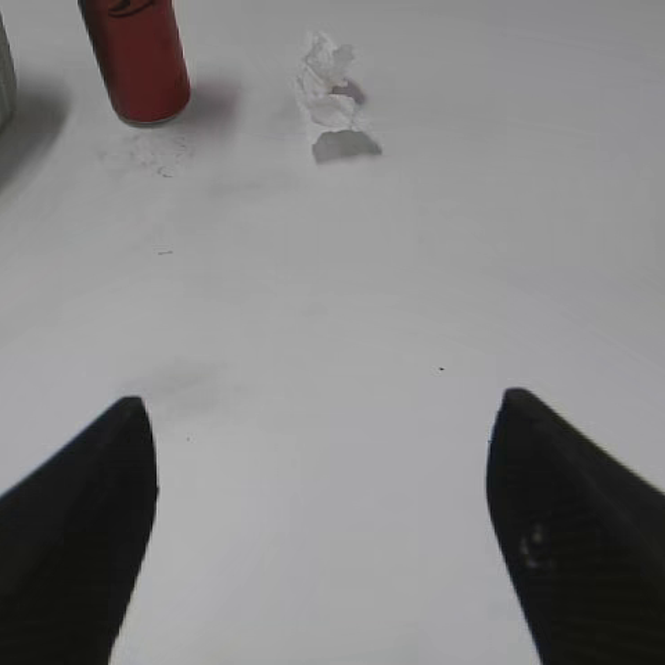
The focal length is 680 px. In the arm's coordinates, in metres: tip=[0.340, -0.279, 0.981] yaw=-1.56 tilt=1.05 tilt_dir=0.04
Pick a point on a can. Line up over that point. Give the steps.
Can: at (136, 56)
Where the gripper would land: (345, 639)
Offset right in the image ≈ -0.112 m
Offset up in the image ≈ 0.304 m
Image right, in the arm's axes = (cos(yaw), sin(yaw)) = (cos(-1.56), sin(-1.56)) = (0.011, -1.000)
Image up, in the arm's axes = (-sin(yaw), cos(yaw)) = (1.000, 0.011)
Move = offset right * image right + offset up * image up = -0.112 * (0.011, -1.000) + 0.304 * (1.000, 0.011) = (0.303, 0.115) m
Goal = tip + move = (0.340, -0.279) + (0.303, 0.115) = (0.643, -0.164) m
Distance to move = sqrt(0.303^2 + 0.115^2) = 0.324 m
Lined up before moving (within 0.02 m)? 0.324 >= 0.02, so no
